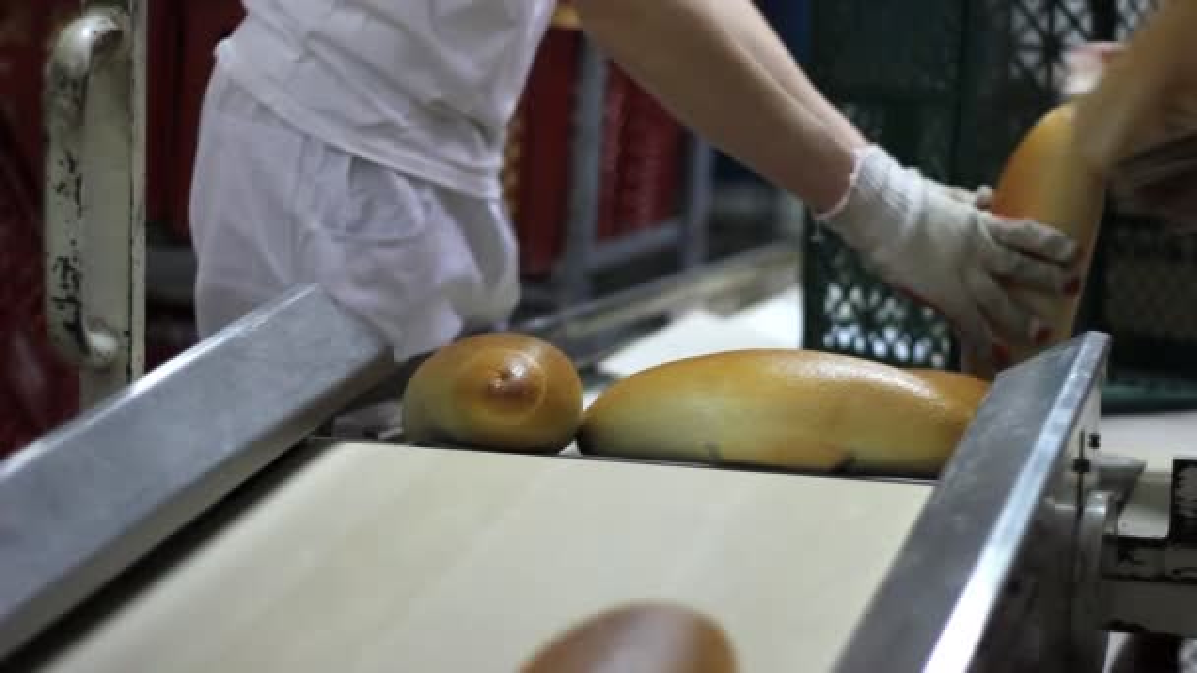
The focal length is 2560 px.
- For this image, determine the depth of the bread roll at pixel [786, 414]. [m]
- 1.63 m
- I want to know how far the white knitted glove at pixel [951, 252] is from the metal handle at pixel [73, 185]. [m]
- 0.75 m
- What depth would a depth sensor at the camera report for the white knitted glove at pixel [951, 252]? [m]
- 2.11 m
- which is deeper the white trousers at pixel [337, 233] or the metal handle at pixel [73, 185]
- The white trousers
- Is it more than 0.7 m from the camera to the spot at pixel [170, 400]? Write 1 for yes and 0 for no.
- 1
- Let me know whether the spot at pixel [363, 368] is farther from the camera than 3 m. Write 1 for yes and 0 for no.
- 0
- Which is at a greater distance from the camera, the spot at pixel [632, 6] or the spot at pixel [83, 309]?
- The spot at pixel [632, 6]
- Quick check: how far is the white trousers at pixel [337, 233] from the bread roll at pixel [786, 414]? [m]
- 0.78 m
